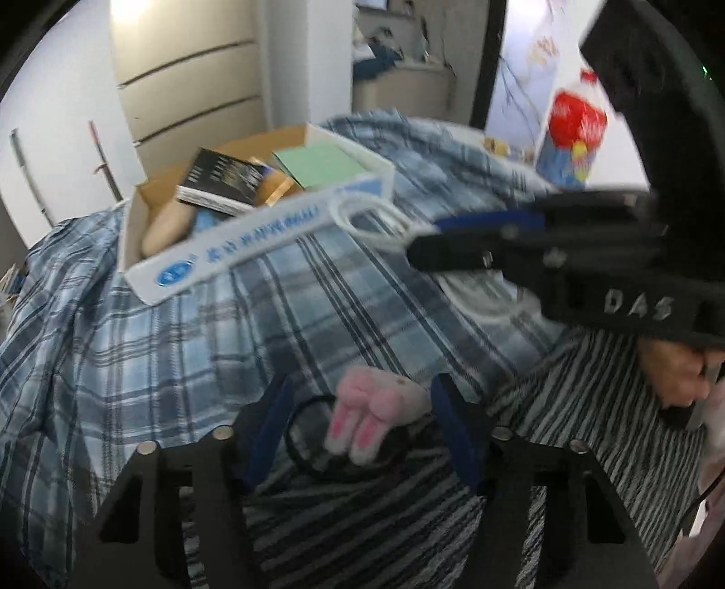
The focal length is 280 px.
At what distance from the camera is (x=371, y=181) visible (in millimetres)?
218

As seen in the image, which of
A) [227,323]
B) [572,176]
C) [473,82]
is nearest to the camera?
[227,323]

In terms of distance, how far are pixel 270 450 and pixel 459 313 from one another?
143mm

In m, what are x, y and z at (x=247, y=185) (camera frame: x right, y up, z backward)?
(-0.086, 0.090, -0.183)

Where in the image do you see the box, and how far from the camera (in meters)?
[254,240], 0.191 meters

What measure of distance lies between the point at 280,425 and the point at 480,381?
0.11 metres

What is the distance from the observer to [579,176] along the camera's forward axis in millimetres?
303

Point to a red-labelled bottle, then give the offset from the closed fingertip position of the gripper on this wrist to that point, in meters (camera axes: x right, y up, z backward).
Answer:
(571, 136), offset (0.305, 0.281, -0.130)

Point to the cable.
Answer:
(363,218)

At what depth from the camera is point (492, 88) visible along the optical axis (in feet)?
4.23

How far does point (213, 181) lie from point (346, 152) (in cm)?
15.7

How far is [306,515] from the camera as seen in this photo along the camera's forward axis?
82 mm

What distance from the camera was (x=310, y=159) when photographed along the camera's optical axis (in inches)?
9.64

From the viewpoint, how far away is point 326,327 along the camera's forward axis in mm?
167

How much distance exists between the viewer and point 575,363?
120 mm

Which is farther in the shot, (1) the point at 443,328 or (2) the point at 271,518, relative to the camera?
(1) the point at 443,328

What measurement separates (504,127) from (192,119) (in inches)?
72.33

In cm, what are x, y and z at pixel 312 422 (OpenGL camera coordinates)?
(-2.5, -5.9, -13.0)

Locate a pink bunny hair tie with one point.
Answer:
[369, 415]

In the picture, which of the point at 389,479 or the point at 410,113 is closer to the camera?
the point at 389,479

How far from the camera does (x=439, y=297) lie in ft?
0.61
